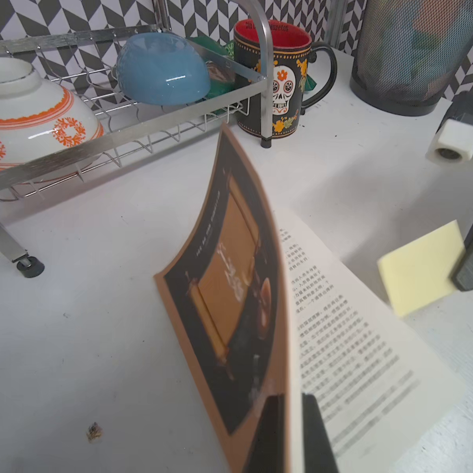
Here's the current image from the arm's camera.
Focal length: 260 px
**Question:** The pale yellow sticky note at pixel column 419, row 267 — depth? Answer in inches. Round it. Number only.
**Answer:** 8

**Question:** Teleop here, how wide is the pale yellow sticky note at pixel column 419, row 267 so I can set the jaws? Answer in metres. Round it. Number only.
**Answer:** 0.07

